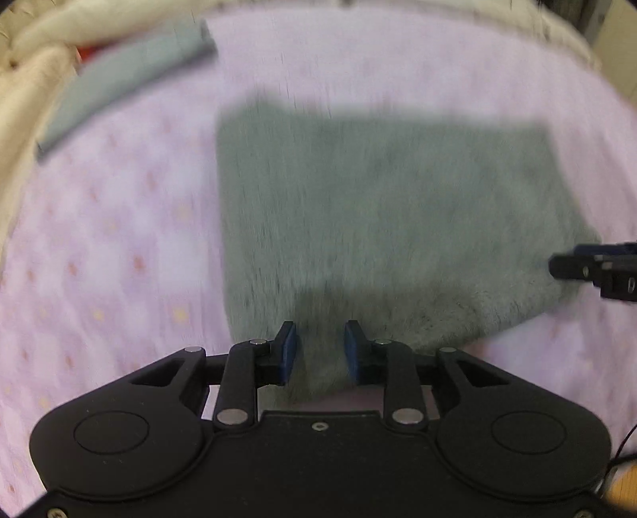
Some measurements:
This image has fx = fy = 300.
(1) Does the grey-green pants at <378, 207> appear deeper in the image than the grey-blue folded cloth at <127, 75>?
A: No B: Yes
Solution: A
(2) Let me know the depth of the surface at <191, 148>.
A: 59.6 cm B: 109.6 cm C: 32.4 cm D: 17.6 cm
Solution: D
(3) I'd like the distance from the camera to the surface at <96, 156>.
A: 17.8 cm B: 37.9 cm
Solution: A
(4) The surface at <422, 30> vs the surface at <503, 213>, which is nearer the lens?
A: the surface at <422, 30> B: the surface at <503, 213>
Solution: B
